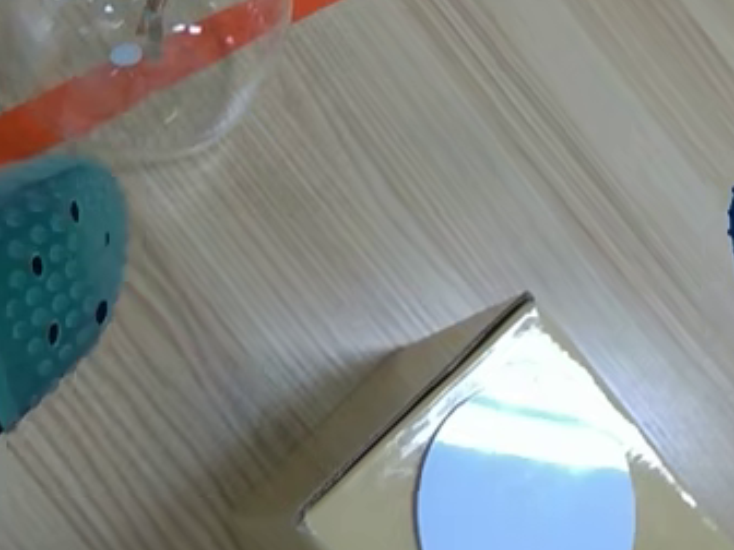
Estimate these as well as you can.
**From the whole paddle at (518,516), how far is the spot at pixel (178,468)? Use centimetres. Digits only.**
13.3

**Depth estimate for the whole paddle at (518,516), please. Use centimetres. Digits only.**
24.6

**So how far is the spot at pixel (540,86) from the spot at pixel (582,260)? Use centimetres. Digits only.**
9.2

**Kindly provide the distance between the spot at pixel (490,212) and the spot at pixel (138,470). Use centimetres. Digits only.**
17.8

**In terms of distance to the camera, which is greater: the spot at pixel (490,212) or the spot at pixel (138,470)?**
spot at pixel (490,212)

